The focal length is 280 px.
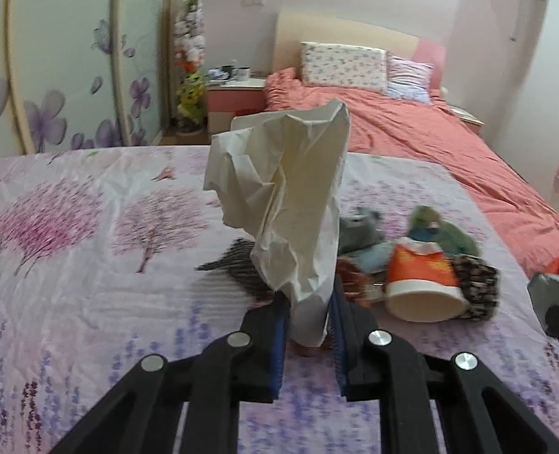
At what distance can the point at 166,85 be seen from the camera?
2010mm

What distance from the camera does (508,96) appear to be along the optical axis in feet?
7.00

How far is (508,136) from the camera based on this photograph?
229.0cm

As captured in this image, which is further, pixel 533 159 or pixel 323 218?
pixel 533 159

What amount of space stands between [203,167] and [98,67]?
124.6 cm

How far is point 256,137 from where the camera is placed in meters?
0.12

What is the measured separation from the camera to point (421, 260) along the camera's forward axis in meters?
0.27

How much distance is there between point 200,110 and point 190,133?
214mm

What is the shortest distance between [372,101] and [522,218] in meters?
1.28

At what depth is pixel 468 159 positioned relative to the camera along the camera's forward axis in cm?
124.7

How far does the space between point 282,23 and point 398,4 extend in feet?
3.30

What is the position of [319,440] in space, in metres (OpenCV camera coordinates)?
(0.025, 0.165, 0.171)

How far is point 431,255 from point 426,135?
56.41 inches

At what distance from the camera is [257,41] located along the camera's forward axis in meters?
1.90

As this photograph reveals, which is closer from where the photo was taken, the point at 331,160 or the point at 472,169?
the point at 331,160

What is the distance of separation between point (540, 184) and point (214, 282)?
314.2cm

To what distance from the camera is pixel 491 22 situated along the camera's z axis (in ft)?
5.31

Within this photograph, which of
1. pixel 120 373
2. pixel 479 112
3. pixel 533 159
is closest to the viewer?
pixel 120 373

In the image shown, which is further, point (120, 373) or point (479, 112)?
point (479, 112)

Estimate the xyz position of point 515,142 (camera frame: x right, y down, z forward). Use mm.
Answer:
(2553, -919, 2197)

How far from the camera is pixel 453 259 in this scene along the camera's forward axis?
0.872 feet

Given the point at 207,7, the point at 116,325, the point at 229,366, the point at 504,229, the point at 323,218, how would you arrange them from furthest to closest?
1. the point at 207,7
2. the point at 504,229
3. the point at 116,325
4. the point at 323,218
5. the point at 229,366

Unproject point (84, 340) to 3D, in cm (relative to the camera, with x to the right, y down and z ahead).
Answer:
(-18.8, 10.8, 20.7)
